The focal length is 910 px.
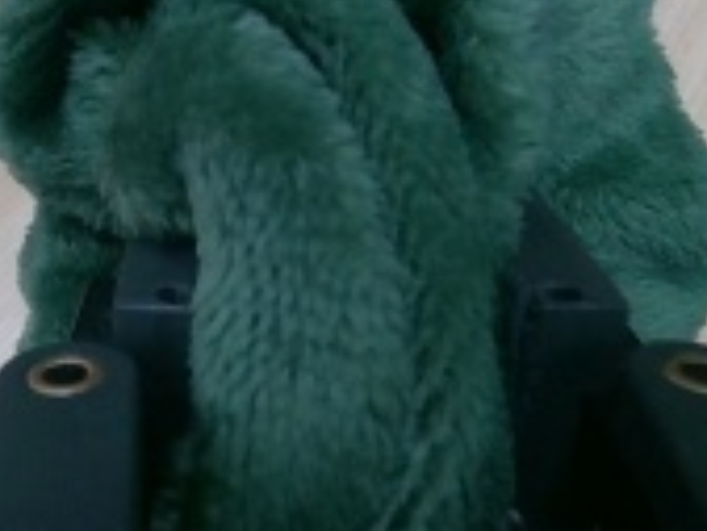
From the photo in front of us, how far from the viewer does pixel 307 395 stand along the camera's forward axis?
6.3 centimetres

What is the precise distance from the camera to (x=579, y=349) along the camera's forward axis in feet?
0.26

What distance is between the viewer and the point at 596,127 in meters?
0.10

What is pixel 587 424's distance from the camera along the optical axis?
8.0 centimetres

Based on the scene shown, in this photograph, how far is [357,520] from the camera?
65 millimetres

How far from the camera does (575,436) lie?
0.08 m

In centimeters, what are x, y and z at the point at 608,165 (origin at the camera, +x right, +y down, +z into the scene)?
(2.8, -1.1, 10.3)

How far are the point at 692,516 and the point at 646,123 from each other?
0.175ft

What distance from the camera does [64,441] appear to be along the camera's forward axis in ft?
0.20

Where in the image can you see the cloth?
[353,119]

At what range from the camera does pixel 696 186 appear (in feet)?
0.34

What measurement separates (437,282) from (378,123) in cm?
1.2

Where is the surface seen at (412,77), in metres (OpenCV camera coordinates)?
(0.004, -0.014, 0.069)
